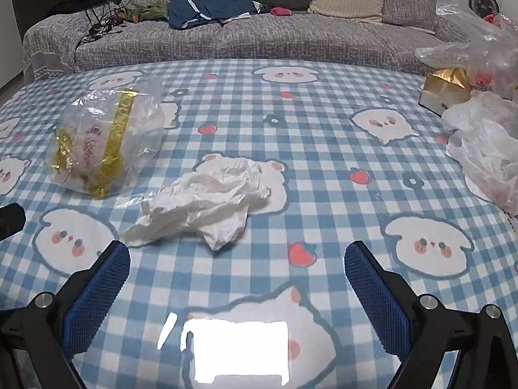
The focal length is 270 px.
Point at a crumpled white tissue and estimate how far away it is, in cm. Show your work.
Pixel: (207, 203)
Endpoints: (178, 179), (224, 245)
Span in pixels = sqrt((224 - 178)^2 + (245 - 179)^2) = 80 px
Real span: about 6.6 cm
Depth = focal length * real span / span in pixels = 270 * 6.6 / 80 = 22.3 cm
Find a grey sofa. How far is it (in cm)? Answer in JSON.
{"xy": [255, 22], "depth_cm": 94.2}
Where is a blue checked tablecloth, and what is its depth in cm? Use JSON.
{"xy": [320, 131], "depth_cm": 32.4}
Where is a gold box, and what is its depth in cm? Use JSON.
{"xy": [446, 83], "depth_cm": 33.1}
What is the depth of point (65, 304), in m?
0.063
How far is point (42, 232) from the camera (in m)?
0.214
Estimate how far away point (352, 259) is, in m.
0.105
